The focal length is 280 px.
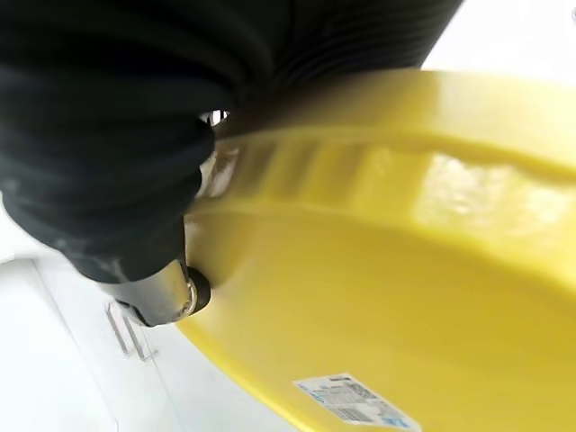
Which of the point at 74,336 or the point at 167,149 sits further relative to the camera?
the point at 74,336

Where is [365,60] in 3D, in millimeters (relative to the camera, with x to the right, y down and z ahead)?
(22, -41, 68)

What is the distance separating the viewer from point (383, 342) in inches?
3.92

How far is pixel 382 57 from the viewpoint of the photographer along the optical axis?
6.7 centimetres

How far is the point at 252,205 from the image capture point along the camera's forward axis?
0.079 meters

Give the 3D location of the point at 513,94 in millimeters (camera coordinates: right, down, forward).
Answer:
(47, -26, 55)

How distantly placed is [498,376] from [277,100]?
105 millimetres

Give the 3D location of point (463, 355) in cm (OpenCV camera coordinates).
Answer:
(5.8, 3.8, 8.6)

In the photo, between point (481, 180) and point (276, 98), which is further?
point (276, 98)

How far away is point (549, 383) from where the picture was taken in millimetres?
75

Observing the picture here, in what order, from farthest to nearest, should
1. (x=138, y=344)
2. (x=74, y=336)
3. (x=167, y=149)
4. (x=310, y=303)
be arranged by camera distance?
(x=74, y=336) > (x=138, y=344) > (x=310, y=303) > (x=167, y=149)

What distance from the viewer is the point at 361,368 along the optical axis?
118 mm

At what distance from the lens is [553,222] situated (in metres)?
0.051

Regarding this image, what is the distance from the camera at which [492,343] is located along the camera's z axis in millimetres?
75

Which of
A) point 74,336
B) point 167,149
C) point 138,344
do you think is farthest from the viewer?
point 74,336

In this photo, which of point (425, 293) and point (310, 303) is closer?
point (425, 293)

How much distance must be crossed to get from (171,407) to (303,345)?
70.8cm

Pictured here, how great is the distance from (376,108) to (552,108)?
3.1 cm

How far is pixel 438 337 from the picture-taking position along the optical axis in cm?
8.5

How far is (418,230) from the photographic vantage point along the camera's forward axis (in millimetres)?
60

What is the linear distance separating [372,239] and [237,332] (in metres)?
0.098

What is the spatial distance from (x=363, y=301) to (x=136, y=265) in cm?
6.6

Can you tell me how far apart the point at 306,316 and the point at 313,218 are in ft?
0.166
